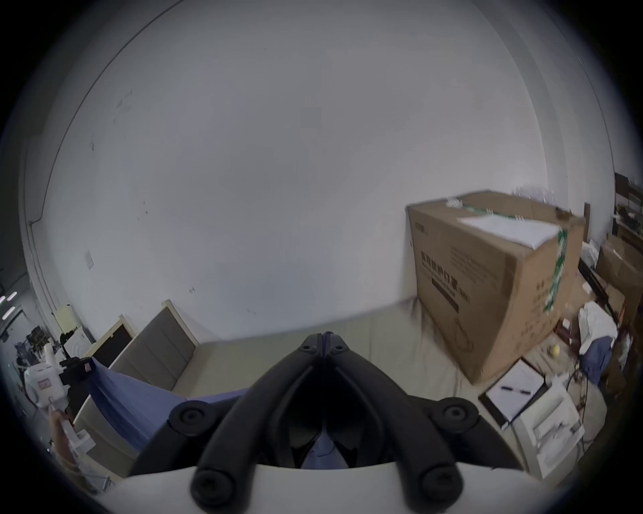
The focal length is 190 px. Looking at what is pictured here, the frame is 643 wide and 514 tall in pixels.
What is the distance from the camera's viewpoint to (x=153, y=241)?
846mm

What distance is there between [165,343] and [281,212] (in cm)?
106.7

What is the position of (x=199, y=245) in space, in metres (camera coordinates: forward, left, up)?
(0.868, 0.636, 0.065)

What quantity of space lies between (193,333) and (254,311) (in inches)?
23.04

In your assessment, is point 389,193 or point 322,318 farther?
point 322,318

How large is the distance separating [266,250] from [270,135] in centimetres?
52.8

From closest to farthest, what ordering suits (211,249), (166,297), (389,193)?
(389,193), (211,249), (166,297)

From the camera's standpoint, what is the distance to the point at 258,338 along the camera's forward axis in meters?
1.02

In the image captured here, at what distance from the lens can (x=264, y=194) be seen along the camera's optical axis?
789 mm

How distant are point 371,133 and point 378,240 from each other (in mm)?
488

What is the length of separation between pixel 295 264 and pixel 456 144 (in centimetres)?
101.2

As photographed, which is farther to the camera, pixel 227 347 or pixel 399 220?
pixel 227 347

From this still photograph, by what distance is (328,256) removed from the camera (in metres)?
0.89

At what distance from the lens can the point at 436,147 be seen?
0.69 metres

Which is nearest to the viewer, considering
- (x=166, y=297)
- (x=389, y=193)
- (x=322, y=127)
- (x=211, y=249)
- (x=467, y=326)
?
(x=467, y=326)

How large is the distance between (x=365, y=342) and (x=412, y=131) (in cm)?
98.0

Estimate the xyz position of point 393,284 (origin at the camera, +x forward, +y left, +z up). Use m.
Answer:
(0.948, -0.379, -0.141)

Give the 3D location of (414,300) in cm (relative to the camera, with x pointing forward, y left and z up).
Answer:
(93.2, -49.9, -23.3)

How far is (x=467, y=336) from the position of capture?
1.549 ft

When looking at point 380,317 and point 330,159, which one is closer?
point 330,159

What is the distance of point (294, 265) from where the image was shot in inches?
35.86

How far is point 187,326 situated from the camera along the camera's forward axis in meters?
1.07

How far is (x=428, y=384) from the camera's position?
1.644 ft
